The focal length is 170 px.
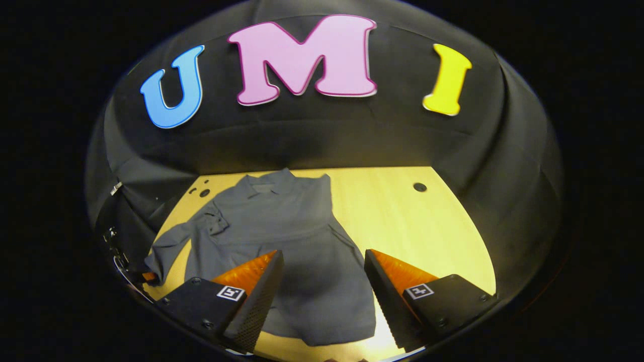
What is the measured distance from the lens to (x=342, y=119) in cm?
41.1

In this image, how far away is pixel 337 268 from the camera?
300mm

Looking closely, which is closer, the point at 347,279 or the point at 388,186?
the point at 347,279

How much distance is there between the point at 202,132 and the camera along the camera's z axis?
40.2 cm

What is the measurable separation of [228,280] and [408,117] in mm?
536

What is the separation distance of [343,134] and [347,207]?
0.247 meters

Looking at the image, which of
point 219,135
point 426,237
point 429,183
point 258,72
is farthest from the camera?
point 429,183

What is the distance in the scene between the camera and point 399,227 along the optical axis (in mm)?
382

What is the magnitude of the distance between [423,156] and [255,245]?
0.665m

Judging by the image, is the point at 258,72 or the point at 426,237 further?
the point at 426,237

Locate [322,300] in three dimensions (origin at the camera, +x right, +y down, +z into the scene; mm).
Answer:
(0, 254, 237)

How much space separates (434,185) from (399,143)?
0.225m

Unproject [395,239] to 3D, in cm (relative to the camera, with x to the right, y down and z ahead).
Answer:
(18.0, 15.4, 35.2)

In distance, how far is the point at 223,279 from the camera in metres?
0.078

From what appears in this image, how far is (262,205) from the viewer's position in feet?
1.545

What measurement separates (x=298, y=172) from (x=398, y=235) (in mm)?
432

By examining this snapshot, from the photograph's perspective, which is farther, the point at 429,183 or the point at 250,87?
the point at 429,183

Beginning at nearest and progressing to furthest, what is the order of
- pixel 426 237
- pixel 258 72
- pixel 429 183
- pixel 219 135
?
pixel 258 72
pixel 426 237
pixel 219 135
pixel 429 183

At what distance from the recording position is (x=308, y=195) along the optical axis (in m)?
0.490

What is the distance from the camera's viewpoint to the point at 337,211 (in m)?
0.450

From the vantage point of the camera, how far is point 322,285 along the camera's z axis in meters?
0.268

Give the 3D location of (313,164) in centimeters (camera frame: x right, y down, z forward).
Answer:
(-3.4, -8.6, 59.1)

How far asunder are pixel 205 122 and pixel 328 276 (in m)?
0.582
